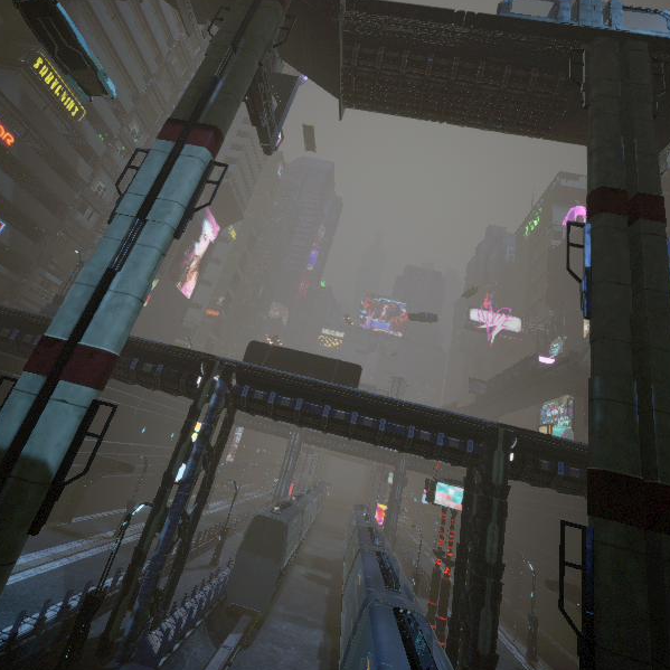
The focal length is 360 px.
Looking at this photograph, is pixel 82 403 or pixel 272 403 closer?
pixel 82 403

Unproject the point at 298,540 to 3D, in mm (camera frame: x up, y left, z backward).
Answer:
(-16288, 2881, -28910)

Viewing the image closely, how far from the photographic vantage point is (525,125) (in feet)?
62.6

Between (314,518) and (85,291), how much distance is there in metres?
42.2

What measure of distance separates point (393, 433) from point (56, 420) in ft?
41.1

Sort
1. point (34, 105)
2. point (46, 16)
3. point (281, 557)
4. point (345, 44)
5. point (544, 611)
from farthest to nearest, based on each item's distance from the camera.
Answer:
point (544, 611) → point (34, 105) → point (281, 557) → point (345, 44) → point (46, 16)

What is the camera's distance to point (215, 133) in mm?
13289

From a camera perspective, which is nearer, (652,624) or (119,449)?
(652,624)

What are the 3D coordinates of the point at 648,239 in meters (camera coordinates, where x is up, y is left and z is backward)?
(2.95, -9.73, -10.79)

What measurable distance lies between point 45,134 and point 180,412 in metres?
28.8

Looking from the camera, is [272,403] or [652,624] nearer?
[652,624]

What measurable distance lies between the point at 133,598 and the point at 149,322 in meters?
41.0

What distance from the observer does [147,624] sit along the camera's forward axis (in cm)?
1478

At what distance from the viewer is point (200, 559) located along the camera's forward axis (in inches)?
1066

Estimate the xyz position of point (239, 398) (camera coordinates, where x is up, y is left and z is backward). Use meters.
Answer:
(-3.08, 4.59, -17.58)

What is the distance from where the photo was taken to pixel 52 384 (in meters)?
10.1

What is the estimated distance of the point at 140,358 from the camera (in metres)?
18.4

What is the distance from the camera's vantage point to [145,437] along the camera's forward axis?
120 feet

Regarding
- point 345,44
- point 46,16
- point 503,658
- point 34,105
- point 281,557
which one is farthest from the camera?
point 34,105

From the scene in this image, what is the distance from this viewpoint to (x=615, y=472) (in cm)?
862

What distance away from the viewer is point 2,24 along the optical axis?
2722 cm

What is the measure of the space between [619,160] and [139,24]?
45.7 metres

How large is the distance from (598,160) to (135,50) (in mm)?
44405
